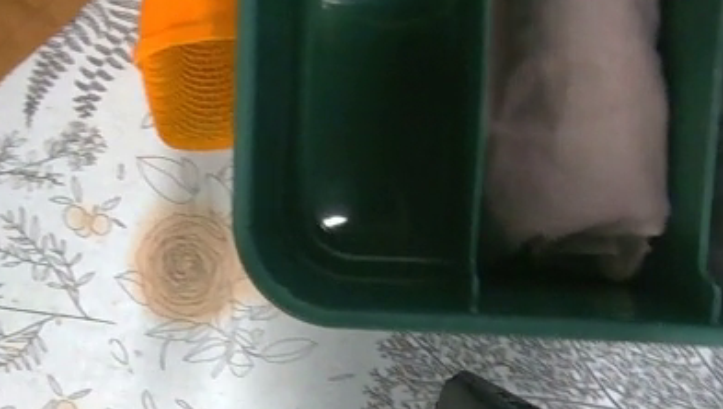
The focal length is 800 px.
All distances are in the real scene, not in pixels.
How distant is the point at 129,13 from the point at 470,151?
138 mm

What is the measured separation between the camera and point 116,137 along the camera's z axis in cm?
29.5

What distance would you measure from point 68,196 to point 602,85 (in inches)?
7.40

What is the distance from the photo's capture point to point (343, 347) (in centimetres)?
29.6

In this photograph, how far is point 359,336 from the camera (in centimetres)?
29.7

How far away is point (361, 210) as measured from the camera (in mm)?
292

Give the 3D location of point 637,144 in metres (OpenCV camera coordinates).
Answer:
(0.075, -0.016, 0.243)

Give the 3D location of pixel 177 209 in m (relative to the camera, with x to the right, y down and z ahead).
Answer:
(-0.070, 0.002, 0.296)

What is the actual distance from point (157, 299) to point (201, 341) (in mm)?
24

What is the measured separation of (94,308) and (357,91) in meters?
0.13

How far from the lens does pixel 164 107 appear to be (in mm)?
255

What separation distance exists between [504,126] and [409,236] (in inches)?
2.11

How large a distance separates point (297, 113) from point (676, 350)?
0.16 m

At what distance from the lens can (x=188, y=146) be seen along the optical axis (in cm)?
26.1

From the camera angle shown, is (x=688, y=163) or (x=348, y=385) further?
(x=348, y=385)

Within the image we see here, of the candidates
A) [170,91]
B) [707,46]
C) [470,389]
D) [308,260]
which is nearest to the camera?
[470,389]

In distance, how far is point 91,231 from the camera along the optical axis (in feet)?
0.97

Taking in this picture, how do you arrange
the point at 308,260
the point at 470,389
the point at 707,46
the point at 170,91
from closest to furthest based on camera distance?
1. the point at 470,389
2. the point at 707,46
3. the point at 170,91
4. the point at 308,260

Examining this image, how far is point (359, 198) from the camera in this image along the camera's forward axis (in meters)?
0.29

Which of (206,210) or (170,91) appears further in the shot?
(206,210)

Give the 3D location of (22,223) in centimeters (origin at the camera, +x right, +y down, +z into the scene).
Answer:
(-13.2, 0.7, 29.5)

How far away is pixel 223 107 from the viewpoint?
252mm

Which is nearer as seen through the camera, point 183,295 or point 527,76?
point 527,76
